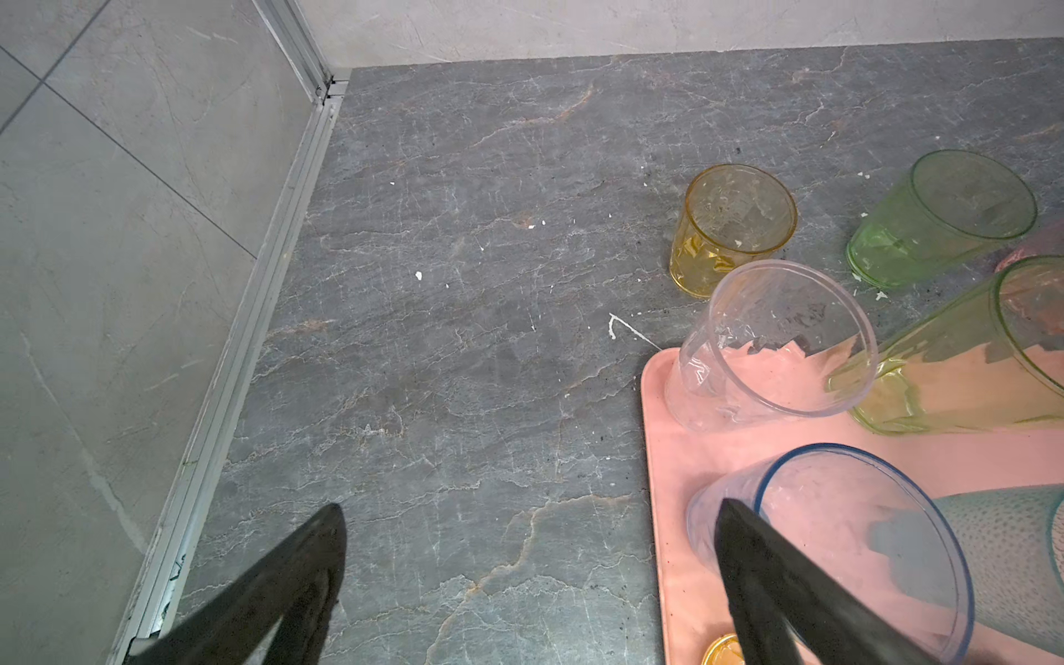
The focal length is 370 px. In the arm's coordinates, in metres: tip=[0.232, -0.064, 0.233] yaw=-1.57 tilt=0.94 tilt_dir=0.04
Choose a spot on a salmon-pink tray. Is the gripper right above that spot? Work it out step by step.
Salmon-pink tray: pixel (951, 463)
Going straight down, the gripper lands at: (543, 523)
Gap right in the picture: about 0.322 m
Gap up in the picture: about 0.038 m
Picture right, in the arm's axes = (cos(yaw), sin(yaw)) = (cos(-1.57), sin(-1.57)) = (0.001, -1.000)
Picture up, in the arm's axes = (-sin(yaw), cos(yaw)) = (1.000, 0.001)
Move = gap right * picture right + gap up * picture up = 0.322 * (0.001, -1.000) + 0.038 * (1.000, 0.001) = (0.038, -0.322) m
Target = tip + move = (0.232, -0.064) + (0.038, -0.322) = (0.270, -0.386) m
Length of the move = sqrt(0.038^2 + (-0.322)^2) = 0.324 m
Lined up (within 0.02 m)? 0.324 >= 0.02, so no
